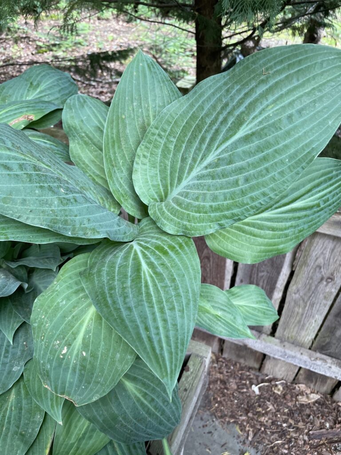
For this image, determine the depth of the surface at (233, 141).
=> Around 78.6 cm.
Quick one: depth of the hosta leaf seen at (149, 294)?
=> Somewhere near 73.5 cm.
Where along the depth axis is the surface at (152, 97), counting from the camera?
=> 88.5 cm or so.
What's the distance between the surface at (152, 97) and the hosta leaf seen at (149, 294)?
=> It comes to 35.6 cm.
